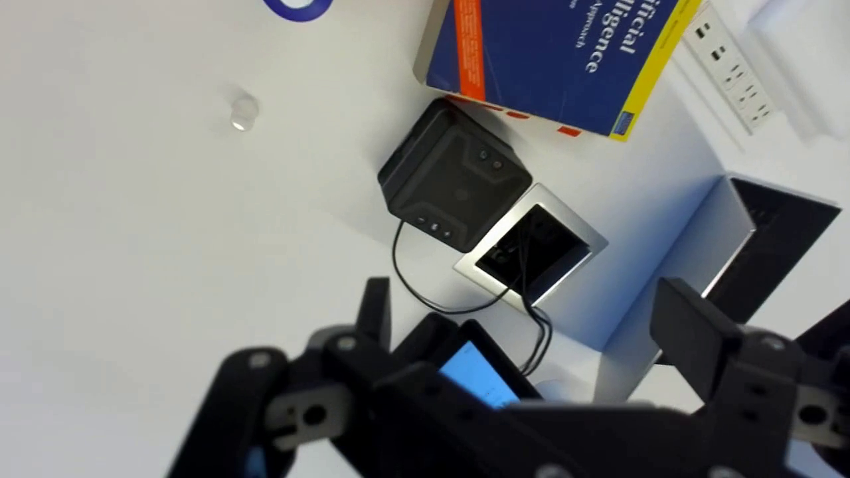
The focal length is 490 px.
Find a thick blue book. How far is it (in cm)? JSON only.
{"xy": [559, 60], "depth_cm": 47.9}
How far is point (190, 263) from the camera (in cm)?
57.8
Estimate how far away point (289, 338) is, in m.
0.676
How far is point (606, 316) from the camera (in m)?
0.767
